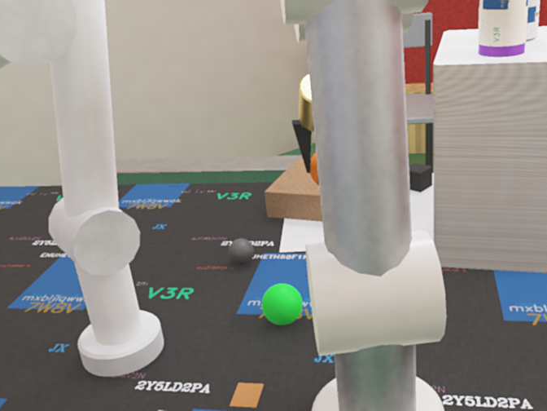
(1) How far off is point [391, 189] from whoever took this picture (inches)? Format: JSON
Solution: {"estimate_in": 20.6}
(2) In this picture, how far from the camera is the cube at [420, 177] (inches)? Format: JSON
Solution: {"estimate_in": 47.5}
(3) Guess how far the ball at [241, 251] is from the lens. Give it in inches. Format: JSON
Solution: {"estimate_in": 39.8}
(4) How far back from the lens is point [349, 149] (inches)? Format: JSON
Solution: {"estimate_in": 20.1}
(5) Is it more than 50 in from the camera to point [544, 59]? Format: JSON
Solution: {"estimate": false}
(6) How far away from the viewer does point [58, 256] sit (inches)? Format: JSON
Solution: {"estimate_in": 44.8}
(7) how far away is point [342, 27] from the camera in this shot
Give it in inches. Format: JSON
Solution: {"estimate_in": 19.0}
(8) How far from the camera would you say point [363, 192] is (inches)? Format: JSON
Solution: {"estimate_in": 20.5}
